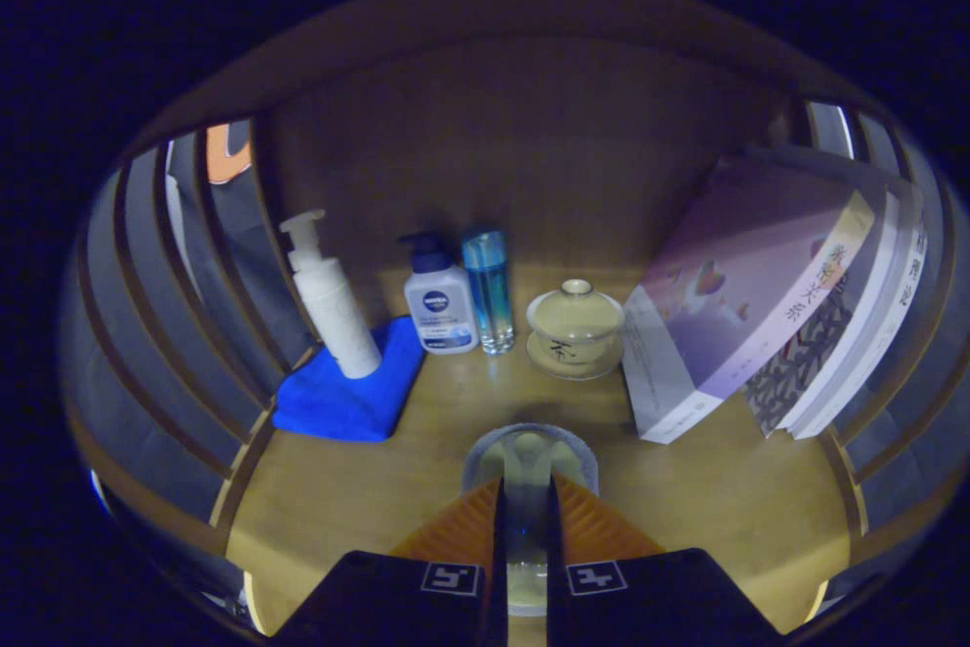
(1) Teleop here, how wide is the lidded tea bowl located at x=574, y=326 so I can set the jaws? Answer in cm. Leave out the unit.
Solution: 7.0
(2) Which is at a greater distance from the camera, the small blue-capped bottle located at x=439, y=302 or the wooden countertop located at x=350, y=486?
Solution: small blue-capped bottle
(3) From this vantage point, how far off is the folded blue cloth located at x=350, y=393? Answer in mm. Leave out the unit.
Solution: 239
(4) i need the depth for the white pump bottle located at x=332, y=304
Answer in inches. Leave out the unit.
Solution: 8.8
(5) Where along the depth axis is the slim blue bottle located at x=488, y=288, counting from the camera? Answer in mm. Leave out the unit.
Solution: 248
